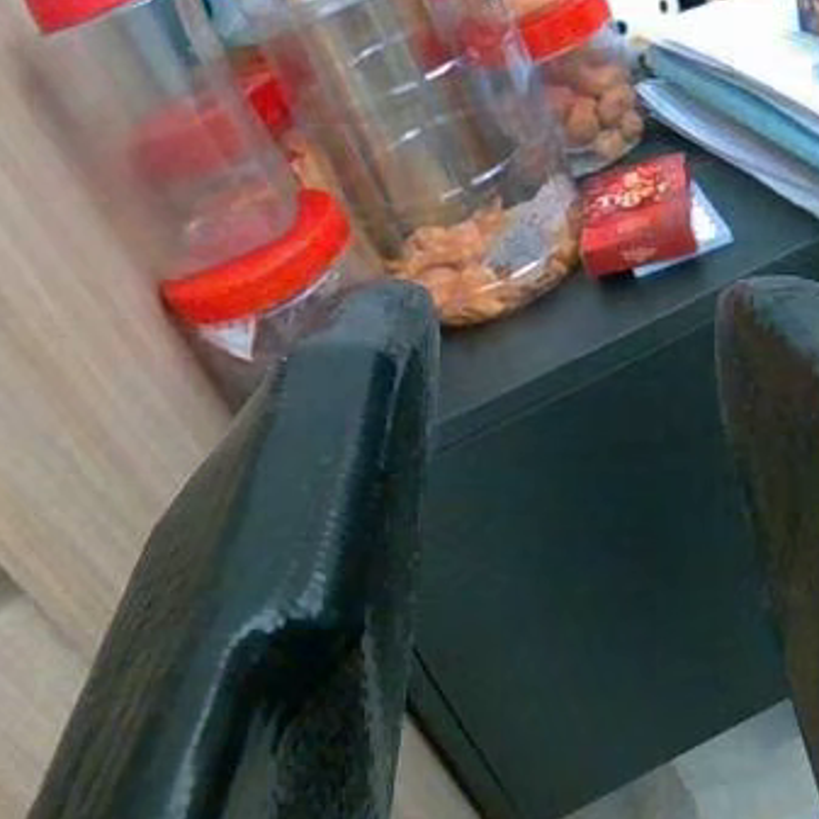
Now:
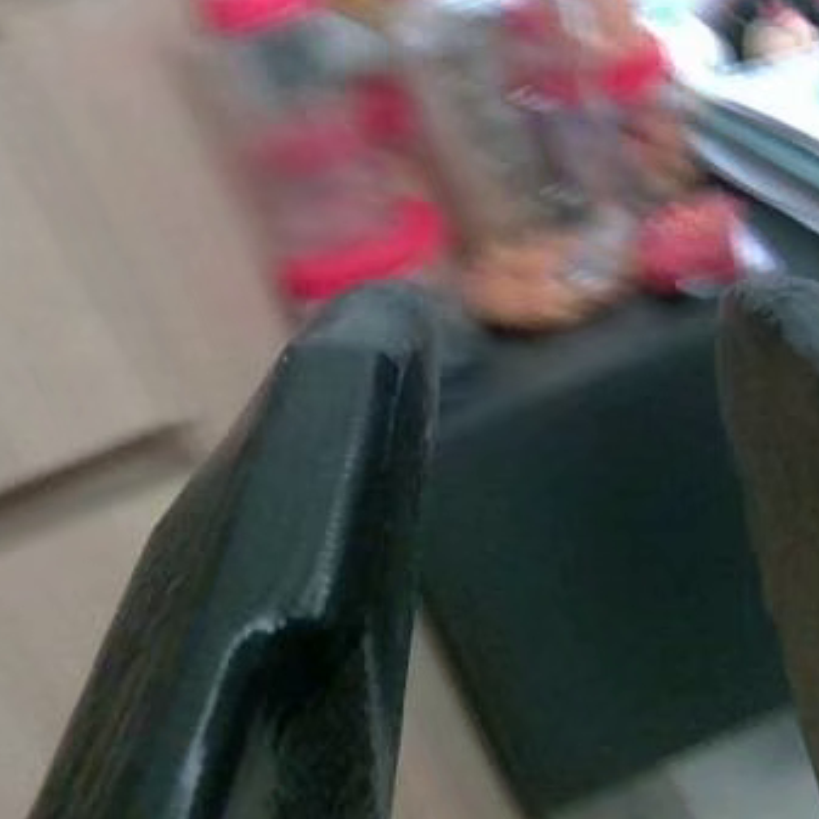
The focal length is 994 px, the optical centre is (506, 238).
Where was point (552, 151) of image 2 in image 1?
[477, 121]
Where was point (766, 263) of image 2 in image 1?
[724, 233]
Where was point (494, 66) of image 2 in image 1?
[406, 26]
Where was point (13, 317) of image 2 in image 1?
out of view
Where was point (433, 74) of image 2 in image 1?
[333, 40]
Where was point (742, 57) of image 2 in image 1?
out of view
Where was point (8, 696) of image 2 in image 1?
out of view
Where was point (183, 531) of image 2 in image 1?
on the gripper
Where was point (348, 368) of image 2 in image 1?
on the gripper
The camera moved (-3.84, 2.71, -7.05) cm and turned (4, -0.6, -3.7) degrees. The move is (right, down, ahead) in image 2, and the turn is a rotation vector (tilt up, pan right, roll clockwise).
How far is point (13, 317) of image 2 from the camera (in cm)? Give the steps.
In image 1: out of view, so can't triangulate
Estimated depth ≈ 31.4 cm
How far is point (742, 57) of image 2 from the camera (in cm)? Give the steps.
In image 1: out of view, so can't triangulate
Estimated depth ≈ 85.3 cm
